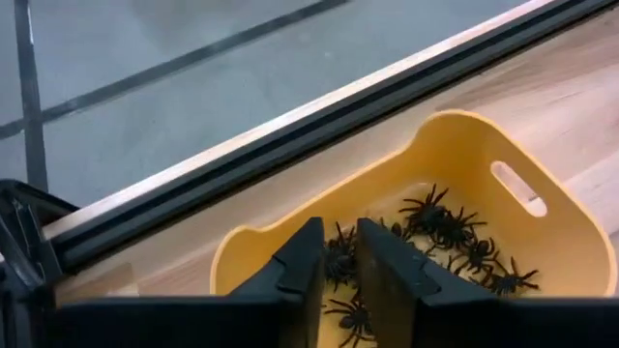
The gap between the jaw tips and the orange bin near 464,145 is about 0.098m.
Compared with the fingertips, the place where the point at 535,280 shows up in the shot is lower.
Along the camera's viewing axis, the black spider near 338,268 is 0.177m out.
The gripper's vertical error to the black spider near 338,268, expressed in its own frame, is 0.054m down.
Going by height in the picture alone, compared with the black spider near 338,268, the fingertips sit higher.
